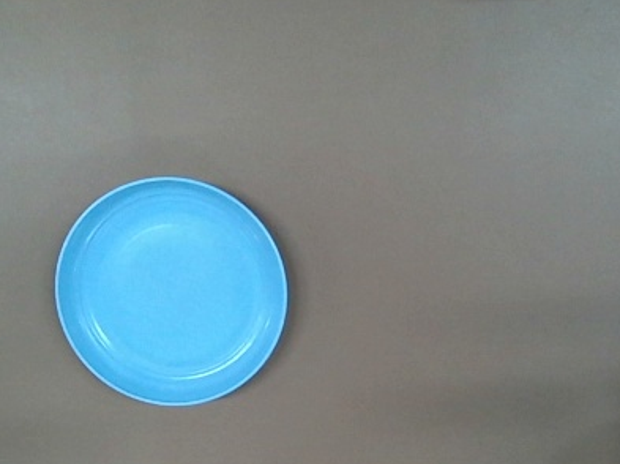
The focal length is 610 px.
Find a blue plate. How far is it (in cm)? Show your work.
Pixel: (171, 272)
Opposite edges: (56, 291), (286, 291)
Size in the image = 286 - 56 = 230 px
Real size: about 20.0 cm
Depth = focal length * real size / size in the image = 610 * 20.0 / 230 = 53.0 cm
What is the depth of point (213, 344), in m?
0.550
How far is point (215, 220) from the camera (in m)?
0.526
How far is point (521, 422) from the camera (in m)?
0.565
